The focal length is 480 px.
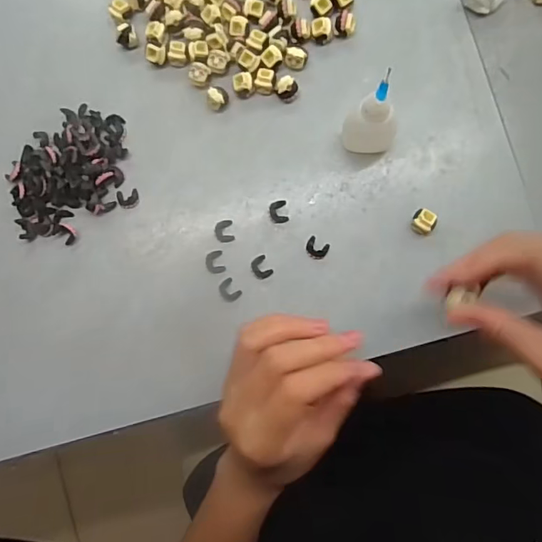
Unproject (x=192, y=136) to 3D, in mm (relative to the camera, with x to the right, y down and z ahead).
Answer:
(-59, -102, 361)

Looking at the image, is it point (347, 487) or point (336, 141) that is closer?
point (336, 141)

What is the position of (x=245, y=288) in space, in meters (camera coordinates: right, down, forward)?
(-0.019, 0.013, 0.349)

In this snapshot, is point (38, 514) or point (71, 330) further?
point (38, 514)

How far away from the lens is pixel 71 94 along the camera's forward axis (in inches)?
14.50

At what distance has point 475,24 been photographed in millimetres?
347

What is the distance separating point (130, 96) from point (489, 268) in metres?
0.284

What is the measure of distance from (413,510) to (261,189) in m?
0.431

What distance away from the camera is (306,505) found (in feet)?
2.028

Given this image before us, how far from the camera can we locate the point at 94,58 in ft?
1.216

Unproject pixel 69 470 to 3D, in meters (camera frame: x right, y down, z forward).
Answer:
(-0.476, 0.472, 1.146)

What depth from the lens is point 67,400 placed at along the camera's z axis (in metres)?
0.357

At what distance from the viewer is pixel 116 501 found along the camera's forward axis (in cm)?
117.4

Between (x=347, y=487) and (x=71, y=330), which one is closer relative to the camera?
(x=71, y=330)

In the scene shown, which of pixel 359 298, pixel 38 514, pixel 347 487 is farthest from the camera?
pixel 38 514

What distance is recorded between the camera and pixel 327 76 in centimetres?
35.3

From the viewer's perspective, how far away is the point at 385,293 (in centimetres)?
33.6

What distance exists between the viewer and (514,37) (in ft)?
1.140

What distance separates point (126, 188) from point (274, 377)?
7.75 inches

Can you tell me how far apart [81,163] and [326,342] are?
0.225 metres

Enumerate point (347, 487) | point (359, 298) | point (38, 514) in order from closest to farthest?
point (359, 298) < point (347, 487) < point (38, 514)

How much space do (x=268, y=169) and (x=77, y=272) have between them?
16.2 centimetres

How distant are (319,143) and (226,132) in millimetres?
70
